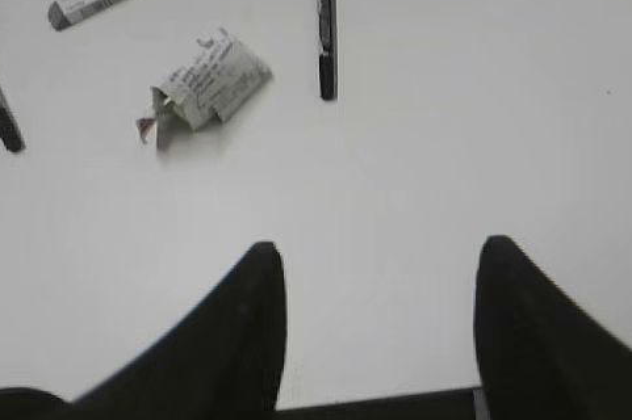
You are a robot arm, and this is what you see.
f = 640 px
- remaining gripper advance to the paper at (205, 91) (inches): 9
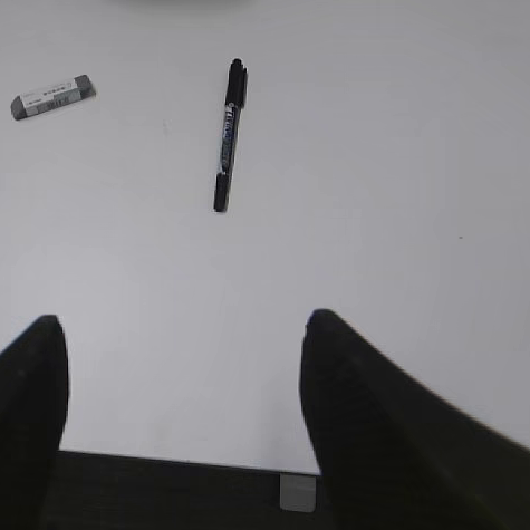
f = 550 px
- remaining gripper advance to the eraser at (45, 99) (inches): 13
